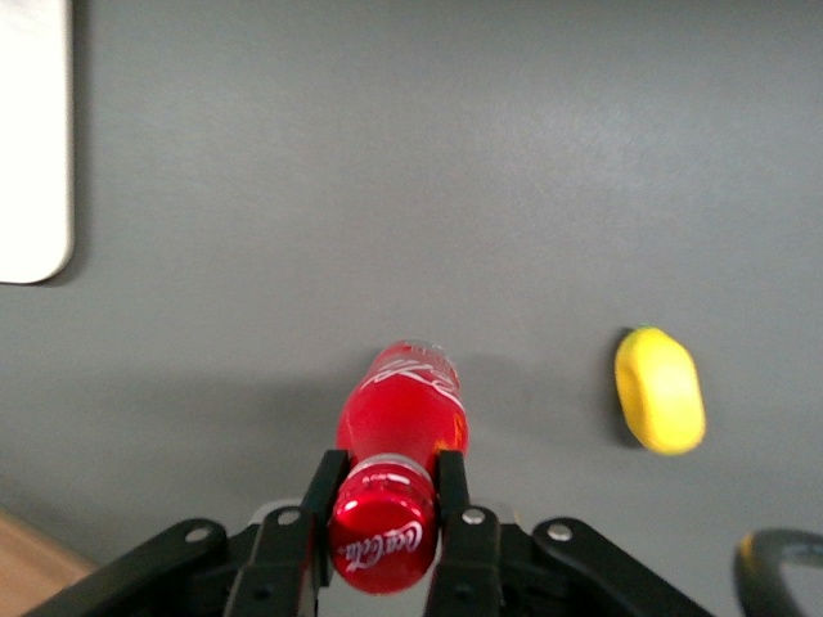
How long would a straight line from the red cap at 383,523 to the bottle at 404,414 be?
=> 4.8 cm
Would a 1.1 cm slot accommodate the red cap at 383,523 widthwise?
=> no
